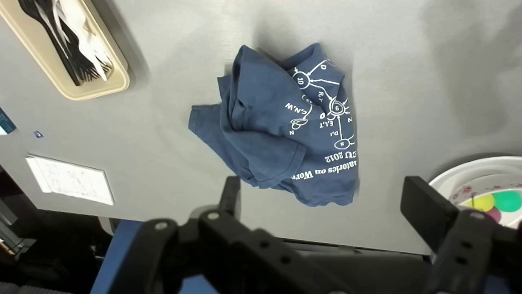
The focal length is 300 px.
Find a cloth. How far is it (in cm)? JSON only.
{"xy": [276, 130], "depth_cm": 47.7}
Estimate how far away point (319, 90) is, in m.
0.433
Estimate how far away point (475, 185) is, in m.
0.529
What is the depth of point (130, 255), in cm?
9.3
